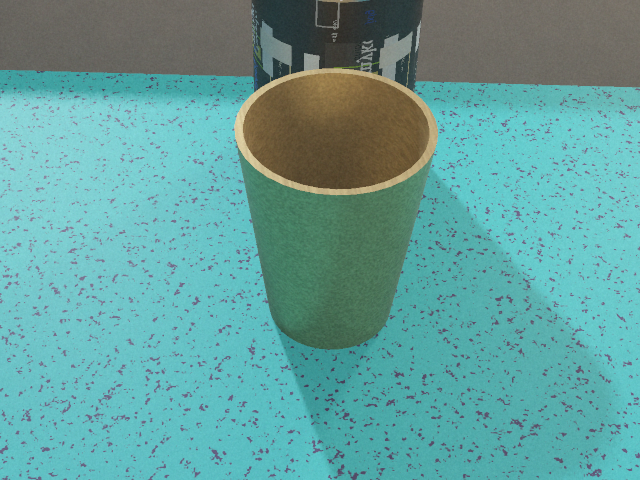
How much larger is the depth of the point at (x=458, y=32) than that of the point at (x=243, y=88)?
14.3 cm
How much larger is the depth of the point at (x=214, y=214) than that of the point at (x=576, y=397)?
7.1 cm
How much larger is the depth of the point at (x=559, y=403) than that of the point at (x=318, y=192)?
5.5 cm
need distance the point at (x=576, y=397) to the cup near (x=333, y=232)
12.2 cm
